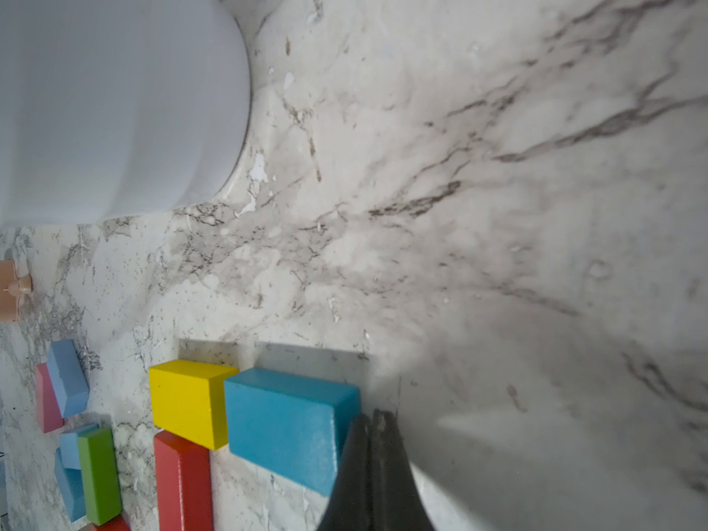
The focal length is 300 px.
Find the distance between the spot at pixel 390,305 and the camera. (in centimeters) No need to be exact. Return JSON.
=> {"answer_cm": 10}
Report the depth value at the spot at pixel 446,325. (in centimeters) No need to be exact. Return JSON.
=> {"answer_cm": 9}
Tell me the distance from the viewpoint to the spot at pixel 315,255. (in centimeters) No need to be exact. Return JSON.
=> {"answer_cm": 11}
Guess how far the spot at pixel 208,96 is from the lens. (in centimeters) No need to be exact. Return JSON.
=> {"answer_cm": 11}
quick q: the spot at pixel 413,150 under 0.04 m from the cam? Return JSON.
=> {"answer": false}
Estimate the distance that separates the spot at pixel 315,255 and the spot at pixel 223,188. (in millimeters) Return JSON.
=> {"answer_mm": 65}
